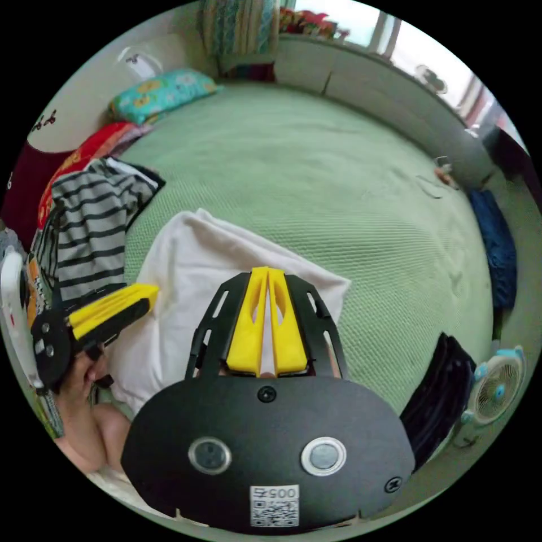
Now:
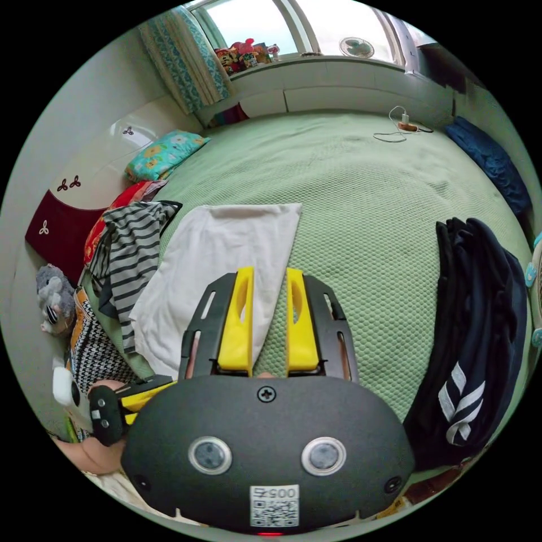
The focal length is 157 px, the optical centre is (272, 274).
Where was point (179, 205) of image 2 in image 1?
[161, 183]
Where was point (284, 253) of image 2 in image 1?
hidden
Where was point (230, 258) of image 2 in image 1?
hidden
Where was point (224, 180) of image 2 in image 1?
[237, 165]
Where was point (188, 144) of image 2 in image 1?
[195, 87]
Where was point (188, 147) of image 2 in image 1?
[194, 91]
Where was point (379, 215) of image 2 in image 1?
[409, 314]
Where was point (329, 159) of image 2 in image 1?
[379, 200]
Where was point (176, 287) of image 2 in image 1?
[163, 353]
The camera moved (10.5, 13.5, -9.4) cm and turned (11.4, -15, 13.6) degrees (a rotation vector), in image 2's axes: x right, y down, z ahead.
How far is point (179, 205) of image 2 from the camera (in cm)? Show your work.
Match in image 1: (161, 183)
Lens distortion: too large to triangulate
Depth by eye ≈ 39.7 cm
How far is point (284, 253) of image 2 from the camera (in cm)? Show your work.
Match in image 1: hidden, so can't triangulate
Depth by eye ≈ 22.7 cm
